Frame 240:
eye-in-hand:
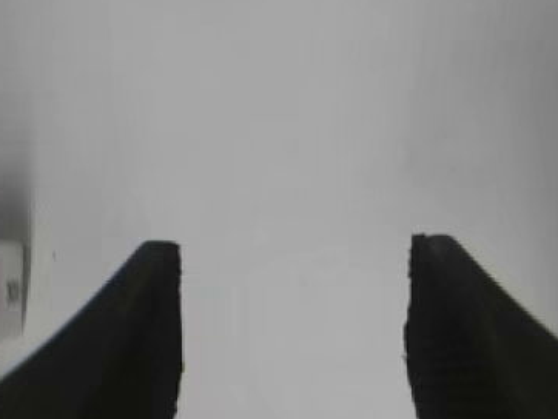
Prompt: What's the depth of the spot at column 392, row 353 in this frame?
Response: 0.353 meters

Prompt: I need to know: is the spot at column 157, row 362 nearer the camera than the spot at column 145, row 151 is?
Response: Yes

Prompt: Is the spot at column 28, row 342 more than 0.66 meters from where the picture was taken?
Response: No

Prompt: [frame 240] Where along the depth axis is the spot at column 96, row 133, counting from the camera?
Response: 0.397 meters

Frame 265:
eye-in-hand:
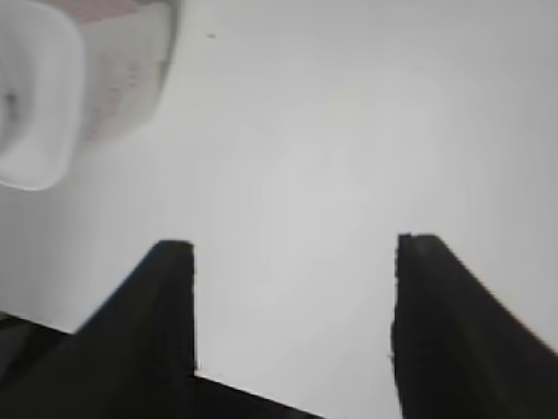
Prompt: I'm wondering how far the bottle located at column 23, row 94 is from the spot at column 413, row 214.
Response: 0.173 meters

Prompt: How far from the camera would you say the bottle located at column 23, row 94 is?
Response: 0.195 meters

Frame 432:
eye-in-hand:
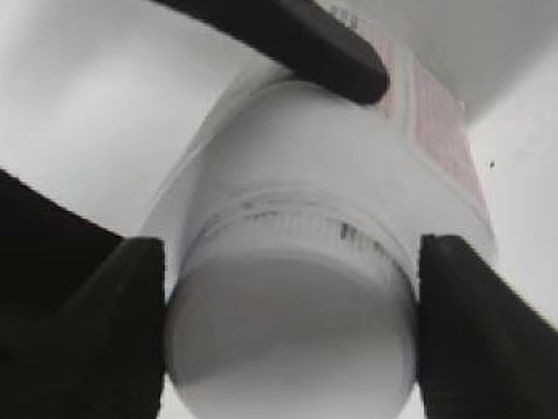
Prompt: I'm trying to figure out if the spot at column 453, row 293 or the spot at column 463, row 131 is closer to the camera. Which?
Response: The spot at column 453, row 293

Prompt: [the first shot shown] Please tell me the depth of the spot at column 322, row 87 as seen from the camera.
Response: 0.362 meters

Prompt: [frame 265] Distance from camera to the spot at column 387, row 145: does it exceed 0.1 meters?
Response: Yes

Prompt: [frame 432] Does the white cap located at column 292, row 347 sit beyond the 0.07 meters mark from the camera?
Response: Yes

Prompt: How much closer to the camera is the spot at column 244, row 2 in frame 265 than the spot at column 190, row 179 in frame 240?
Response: 0.085 meters

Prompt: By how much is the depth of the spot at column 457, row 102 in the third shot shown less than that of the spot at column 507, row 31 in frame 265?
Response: 0.079 meters

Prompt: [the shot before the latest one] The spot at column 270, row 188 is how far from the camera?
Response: 0.323 meters

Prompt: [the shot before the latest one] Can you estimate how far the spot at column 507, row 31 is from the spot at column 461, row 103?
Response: 0.033 meters

